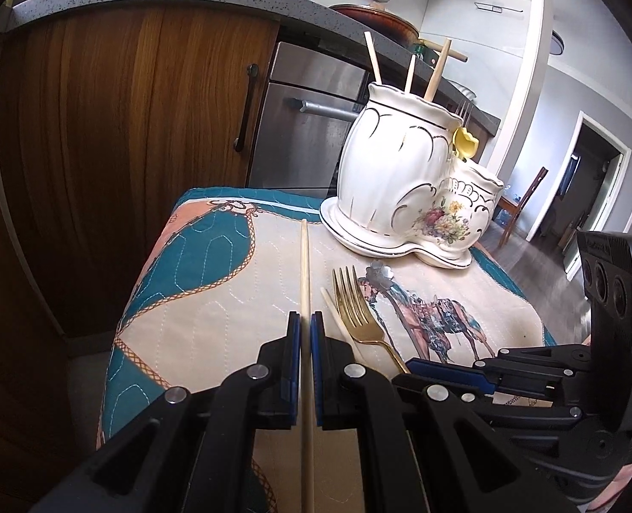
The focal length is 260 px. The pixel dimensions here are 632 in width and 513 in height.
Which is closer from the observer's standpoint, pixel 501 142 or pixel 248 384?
pixel 248 384

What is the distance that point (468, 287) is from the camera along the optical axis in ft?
0.836

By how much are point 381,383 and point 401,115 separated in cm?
17.3

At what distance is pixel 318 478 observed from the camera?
0.090 metres

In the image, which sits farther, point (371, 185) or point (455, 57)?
point (455, 57)

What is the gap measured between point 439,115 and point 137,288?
248 mm

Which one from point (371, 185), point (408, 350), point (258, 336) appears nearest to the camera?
point (258, 336)

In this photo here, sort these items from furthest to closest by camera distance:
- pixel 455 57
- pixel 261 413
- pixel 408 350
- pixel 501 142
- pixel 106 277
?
pixel 501 142 > pixel 455 57 > pixel 106 277 > pixel 408 350 > pixel 261 413

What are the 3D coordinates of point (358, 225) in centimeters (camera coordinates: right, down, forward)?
(3.7, -2.6, 22.5)

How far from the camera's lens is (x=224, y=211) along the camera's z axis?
232 mm

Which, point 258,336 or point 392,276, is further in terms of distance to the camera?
point 392,276

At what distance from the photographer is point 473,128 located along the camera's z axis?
0.776m

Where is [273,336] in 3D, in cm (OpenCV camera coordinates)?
(-2.5, 4.8, 15.0)

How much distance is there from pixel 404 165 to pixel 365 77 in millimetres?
401

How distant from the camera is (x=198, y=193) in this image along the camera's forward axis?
0.256 metres

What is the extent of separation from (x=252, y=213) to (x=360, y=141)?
11.8cm

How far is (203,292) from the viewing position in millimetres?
158

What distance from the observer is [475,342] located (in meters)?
0.191

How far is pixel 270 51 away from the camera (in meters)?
0.317

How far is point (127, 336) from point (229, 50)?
0.391 meters

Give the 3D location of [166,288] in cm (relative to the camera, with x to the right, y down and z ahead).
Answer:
(-9.6, 2.0, 14.8)

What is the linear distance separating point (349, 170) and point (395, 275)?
0.336 ft

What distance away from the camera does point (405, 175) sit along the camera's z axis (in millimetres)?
179
